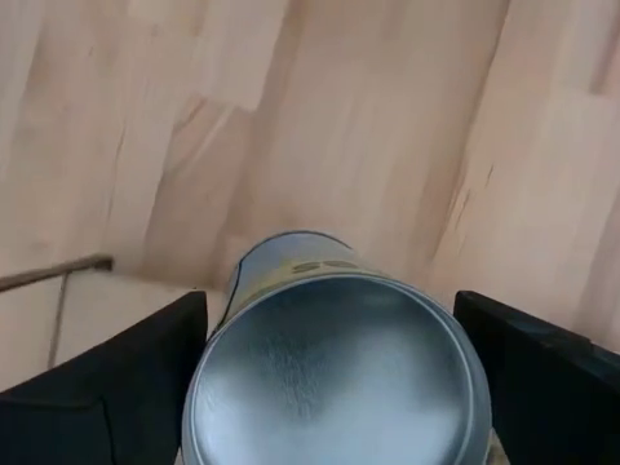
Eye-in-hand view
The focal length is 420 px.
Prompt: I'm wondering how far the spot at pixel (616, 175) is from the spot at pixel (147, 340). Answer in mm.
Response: Just about 336 millimetres.

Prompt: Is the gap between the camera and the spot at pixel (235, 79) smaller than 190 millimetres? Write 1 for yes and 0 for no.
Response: 0

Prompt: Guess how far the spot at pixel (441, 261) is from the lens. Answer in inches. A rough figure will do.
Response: The spot at pixel (441, 261) sits about 11 inches away.

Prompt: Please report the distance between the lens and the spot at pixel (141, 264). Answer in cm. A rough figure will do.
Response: 27 centimetres or so.

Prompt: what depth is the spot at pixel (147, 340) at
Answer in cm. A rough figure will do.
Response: 7 centimetres or so.

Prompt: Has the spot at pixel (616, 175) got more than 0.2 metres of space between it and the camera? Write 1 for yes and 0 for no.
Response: 1

